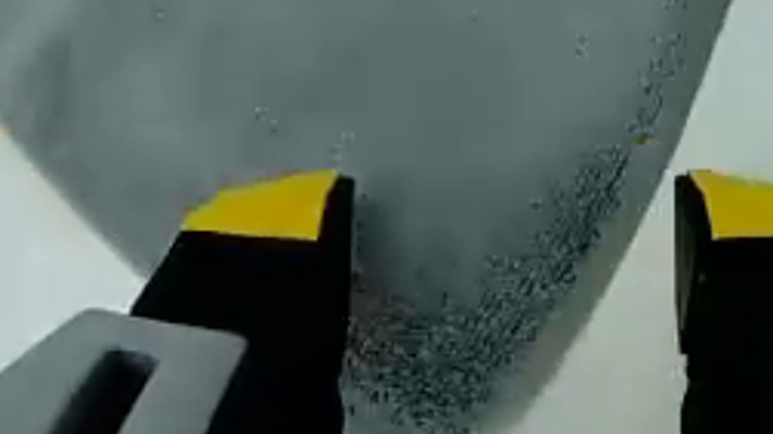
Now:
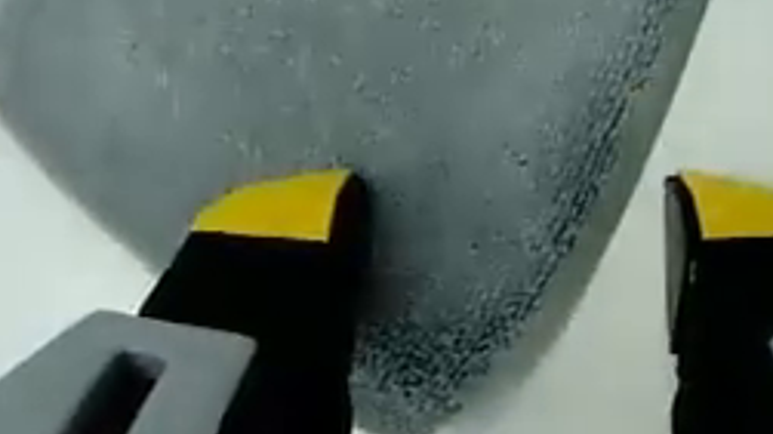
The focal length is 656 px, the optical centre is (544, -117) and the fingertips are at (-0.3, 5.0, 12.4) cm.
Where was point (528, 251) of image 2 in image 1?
[535, 290]
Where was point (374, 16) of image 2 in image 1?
[391, 76]
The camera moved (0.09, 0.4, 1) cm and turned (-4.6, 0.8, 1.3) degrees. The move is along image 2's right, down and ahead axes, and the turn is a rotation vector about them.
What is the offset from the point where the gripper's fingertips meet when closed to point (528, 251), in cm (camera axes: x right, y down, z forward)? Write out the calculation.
Same point in image 1: (535, 290)
Lens distortion: too large to triangulate
Depth by eye ≈ 11.4 cm
Right of the camera ≈ -0.3 cm
Down from the camera ≈ 7.2 cm
Offset = (right, down, depth) - fingertips = (-0.3, 7.2, 11.4) - (-0.3, 5.0, 12.4) = (0.0, 2.2, -1.0) cm
If I closed now, would that point be between the fingertips? no
